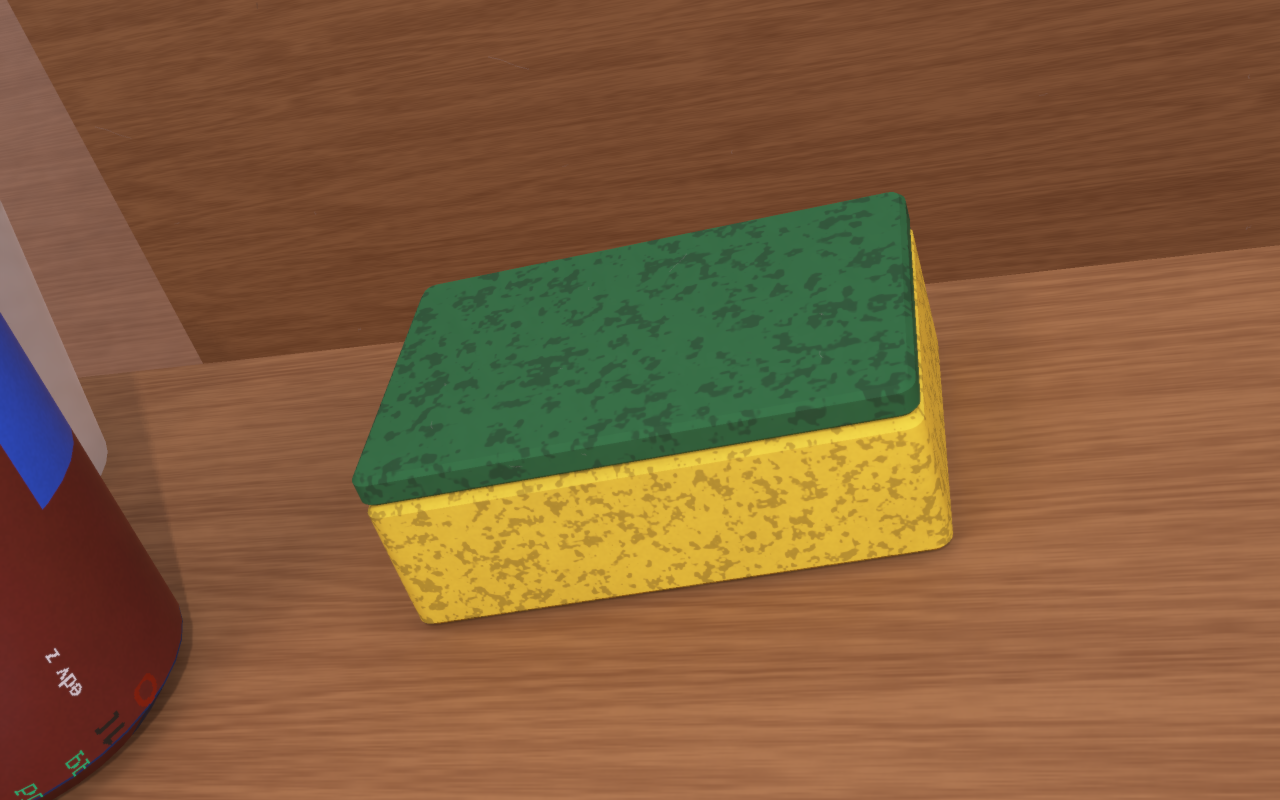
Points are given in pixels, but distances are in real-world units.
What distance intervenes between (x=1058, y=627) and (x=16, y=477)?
0.535 feet

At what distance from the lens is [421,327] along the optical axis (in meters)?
0.30

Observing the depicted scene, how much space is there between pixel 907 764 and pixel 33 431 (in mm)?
147

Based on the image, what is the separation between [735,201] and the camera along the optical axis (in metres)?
0.63

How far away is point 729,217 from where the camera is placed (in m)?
0.64

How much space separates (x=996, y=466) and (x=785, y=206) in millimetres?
361

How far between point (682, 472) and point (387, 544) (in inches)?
2.11

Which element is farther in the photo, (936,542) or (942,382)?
(942,382)

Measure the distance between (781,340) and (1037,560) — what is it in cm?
5.3

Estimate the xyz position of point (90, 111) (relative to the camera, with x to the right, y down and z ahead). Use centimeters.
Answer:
(-23.0, -12.0, 68.2)

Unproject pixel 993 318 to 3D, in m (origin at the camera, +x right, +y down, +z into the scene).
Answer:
(0.068, -0.016, 0.313)

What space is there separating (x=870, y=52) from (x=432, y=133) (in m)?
0.18

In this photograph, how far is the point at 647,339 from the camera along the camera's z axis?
0.28m

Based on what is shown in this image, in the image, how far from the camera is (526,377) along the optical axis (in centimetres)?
27.8

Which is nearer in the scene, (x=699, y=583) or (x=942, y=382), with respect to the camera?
(x=699, y=583)

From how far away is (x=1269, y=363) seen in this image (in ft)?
0.92

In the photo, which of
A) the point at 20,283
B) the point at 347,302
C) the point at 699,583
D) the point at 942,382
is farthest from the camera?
the point at 347,302

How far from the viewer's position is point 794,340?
264 mm

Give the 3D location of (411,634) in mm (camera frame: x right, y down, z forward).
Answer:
(-40, 41, 288)

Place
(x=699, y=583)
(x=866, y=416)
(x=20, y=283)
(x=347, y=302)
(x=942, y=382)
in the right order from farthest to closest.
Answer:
(x=347, y=302), (x=20, y=283), (x=942, y=382), (x=699, y=583), (x=866, y=416)

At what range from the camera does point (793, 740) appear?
0.24m

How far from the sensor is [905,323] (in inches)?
10.17
